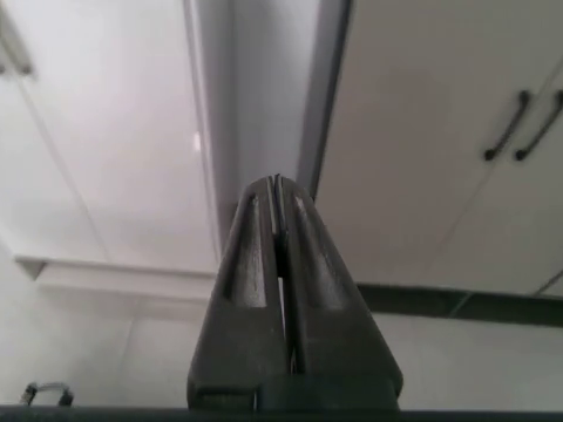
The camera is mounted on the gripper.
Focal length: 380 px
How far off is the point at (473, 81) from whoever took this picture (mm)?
599 millimetres

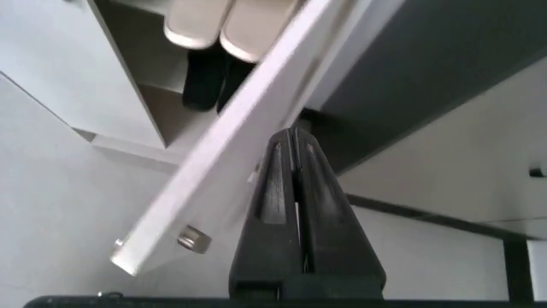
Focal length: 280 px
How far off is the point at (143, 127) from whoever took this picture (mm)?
696 millimetres

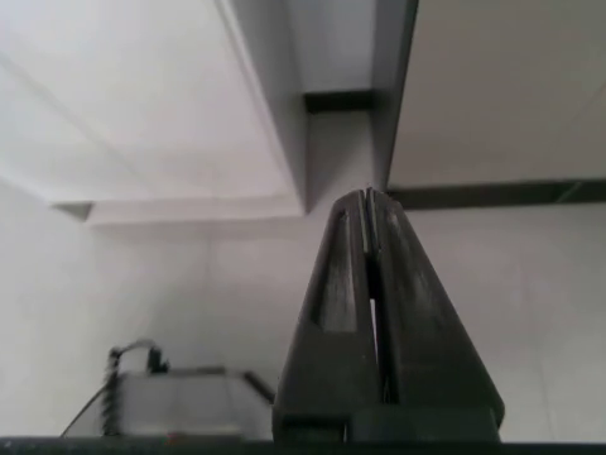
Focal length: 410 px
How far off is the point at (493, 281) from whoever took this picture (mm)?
972 millimetres

